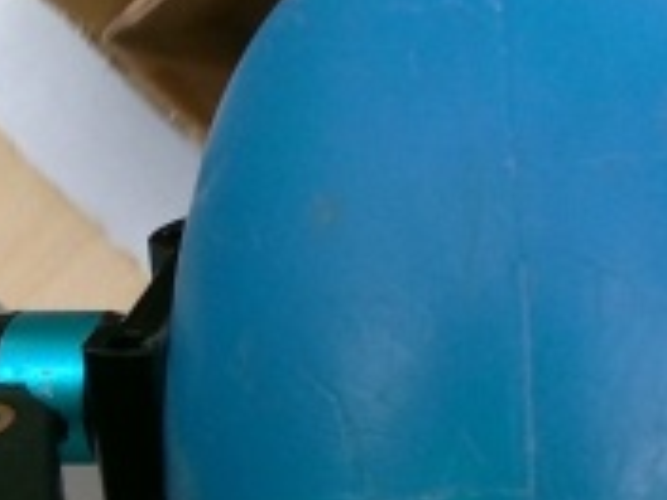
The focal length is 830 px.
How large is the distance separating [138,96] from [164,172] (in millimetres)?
40

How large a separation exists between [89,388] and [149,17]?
0.578 feet

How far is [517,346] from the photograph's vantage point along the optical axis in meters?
0.064

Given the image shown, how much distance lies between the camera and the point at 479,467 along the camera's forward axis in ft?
0.201

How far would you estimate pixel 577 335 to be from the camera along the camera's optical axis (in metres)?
0.064

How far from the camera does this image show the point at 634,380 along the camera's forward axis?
63 millimetres

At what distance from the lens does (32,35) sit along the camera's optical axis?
1.373 feet

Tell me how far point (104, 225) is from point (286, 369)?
393 millimetres

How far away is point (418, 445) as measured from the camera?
0.063 meters

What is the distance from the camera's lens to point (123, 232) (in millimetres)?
441

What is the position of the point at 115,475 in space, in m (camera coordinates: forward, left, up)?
(0.087, 0.023, -0.024)

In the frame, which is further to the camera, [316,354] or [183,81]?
[183,81]

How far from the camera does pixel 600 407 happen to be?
6.2 cm

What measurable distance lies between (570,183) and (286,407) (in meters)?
0.030

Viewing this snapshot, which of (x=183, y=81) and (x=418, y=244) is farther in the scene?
(x=183, y=81)

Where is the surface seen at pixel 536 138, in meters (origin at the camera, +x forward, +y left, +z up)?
(0.070, -0.018, 0.010)

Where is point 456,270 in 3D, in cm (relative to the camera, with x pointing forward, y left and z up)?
(6.7, -1.0, -0.2)

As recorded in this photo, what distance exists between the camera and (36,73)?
1.391 ft

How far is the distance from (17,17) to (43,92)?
0.038 meters
